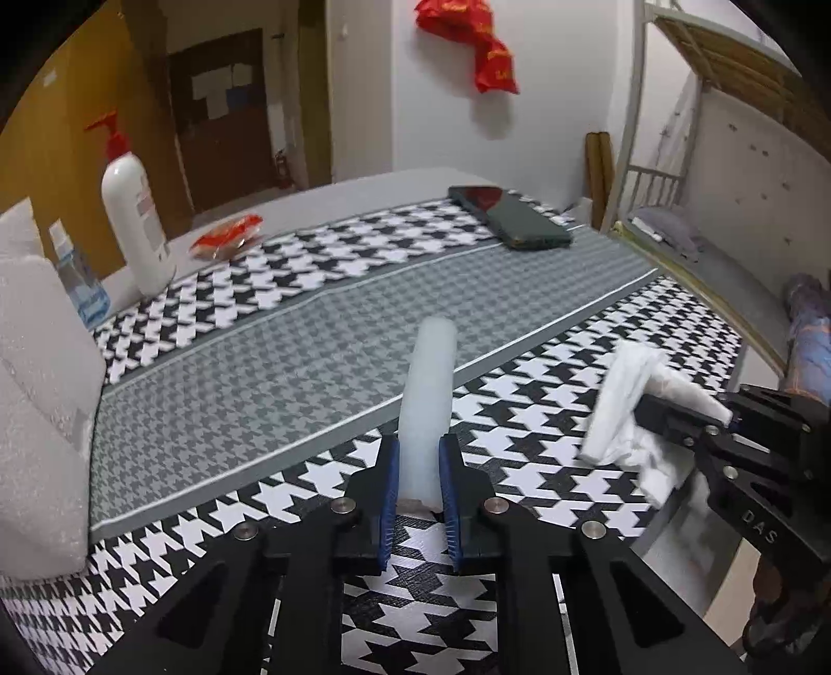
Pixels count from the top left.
Operator: Comparing closeness to the camera, which of these claims is accurate: the red snack packet near (226, 237) is nearer or the white foam roll is nearer?
a. the red snack packet is nearer
b. the white foam roll is nearer
Robot: b
Operator: If a cord tied at the lens exactly reached the white foam roll, would it be too short for the red snack packet near (226, 237)?
a. no
b. yes
Robot: b
Operator: To slide the white foam roll until it touches the red snack packet near (226, 237), which way, right or left, must the white foam roll be pushed as seen in the image?
a. right
b. left
Robot: b
Operator: If I drag the white foam roll straight toward the red snack packet near (226, 237), which way does it move in the image, right or left?
a. right
b. left
Robot: b
